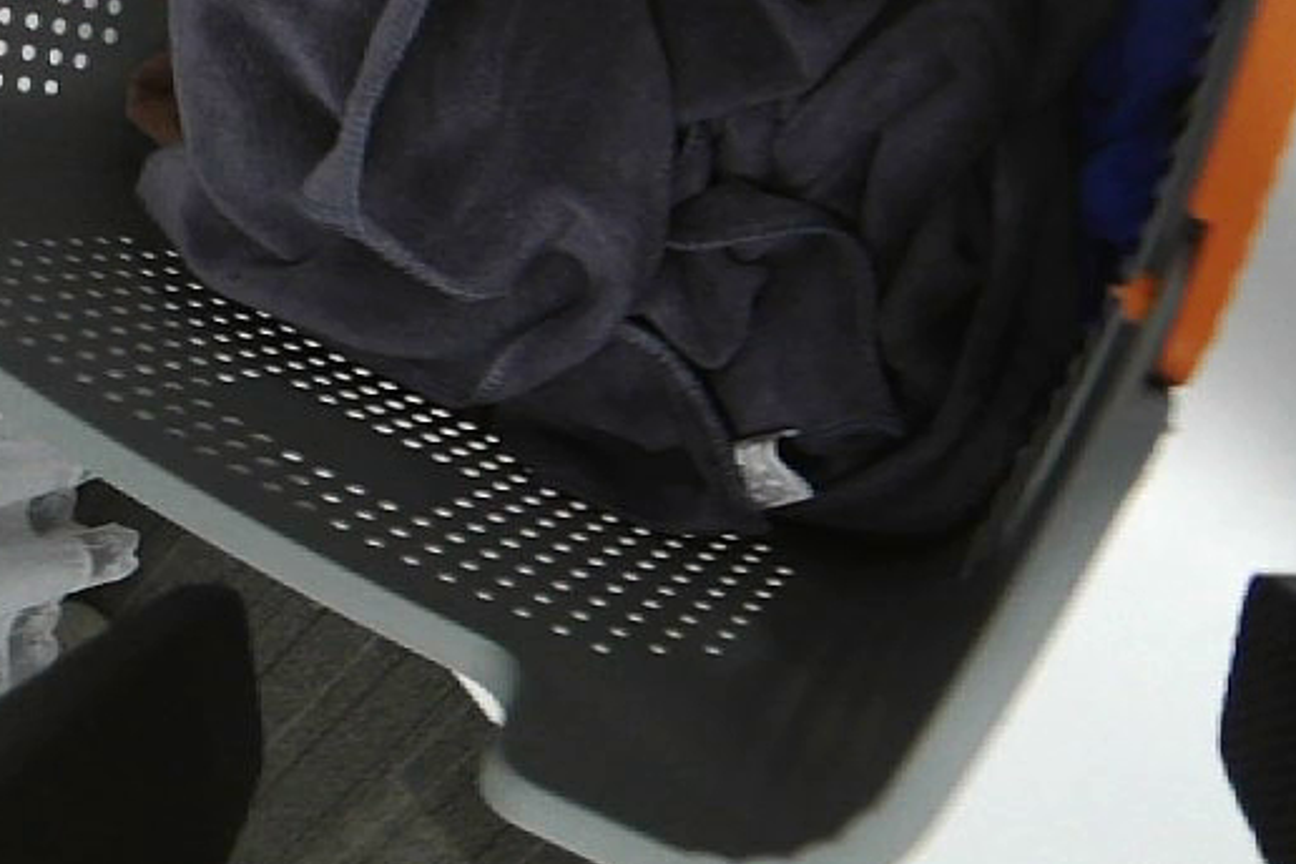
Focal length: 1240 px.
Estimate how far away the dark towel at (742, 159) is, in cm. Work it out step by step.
Actual size ~ 23.5 cm
Opposite edges: (185, 146), (1066, 167)
Apparent size = sqrt((1066 - 185)**2 + (167 - 146)**2) = 881 px
Depth = focal length * actual size / apparent size = 1240 * 23.5 / 881 = 33.1 cm
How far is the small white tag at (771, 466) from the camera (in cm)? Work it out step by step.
Actual size ~ 2.0 cm
Opposite edges: (762, 439), (785, 505)
Apparent size = sqrt((785 - 762)**2 + (505 - 439)**2) = 70 px
Depth = focal length * actual size / apparent size = 1240 * 2.0 / 70 = 35.4 cm
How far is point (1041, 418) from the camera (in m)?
0.334
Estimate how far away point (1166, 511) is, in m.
0.375
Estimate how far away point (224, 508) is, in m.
0.289
